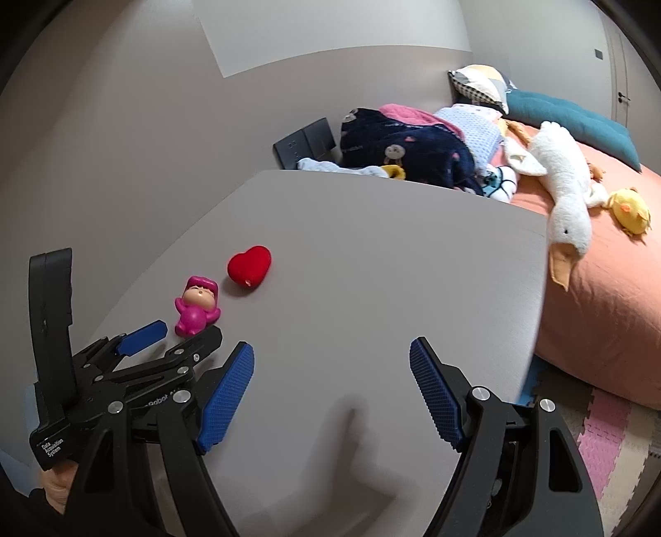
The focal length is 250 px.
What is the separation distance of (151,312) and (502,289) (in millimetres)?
392

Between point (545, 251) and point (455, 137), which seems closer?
point (545, 251)

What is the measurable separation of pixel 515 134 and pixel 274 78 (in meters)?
1.27

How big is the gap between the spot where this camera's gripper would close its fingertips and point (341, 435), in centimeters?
6.3

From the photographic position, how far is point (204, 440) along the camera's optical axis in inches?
2.31

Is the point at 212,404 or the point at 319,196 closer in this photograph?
the point at 212,404

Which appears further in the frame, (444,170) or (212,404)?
(444,170)

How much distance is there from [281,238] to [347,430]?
221mm

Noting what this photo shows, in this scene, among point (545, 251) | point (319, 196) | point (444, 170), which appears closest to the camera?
point (545, 251)

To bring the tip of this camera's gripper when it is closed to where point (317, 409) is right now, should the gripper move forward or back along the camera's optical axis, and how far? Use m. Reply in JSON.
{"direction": "forward", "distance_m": 0.024}

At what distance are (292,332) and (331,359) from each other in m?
0.04

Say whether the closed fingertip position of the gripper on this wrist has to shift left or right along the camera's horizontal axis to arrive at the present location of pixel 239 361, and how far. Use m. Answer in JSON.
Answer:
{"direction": "left", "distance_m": 0.041}

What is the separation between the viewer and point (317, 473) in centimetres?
12.3

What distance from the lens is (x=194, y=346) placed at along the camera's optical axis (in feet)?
0.50

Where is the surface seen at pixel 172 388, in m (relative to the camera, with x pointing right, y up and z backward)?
(-0.087, -0.060, -0.109)

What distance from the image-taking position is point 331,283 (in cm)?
22.4

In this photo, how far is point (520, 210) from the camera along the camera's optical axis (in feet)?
0.71

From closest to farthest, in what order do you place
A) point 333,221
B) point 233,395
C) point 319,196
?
point 233,395 < point 333,221 < point 319,196

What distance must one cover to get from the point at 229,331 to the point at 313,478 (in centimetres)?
14.9

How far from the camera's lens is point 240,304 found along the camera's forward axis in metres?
0.24

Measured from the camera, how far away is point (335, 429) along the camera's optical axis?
141 mm

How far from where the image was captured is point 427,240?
0.23 meters

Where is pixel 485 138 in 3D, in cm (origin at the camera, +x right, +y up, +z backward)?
(51.2, 46.9, -63.6)

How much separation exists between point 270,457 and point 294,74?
64.9cm

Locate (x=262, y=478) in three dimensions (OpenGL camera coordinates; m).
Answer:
(-0.046, -0.133, -0.125)

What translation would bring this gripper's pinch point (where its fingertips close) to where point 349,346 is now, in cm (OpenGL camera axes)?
(1.1, -1.2, -4.9)

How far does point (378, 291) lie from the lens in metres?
0.20
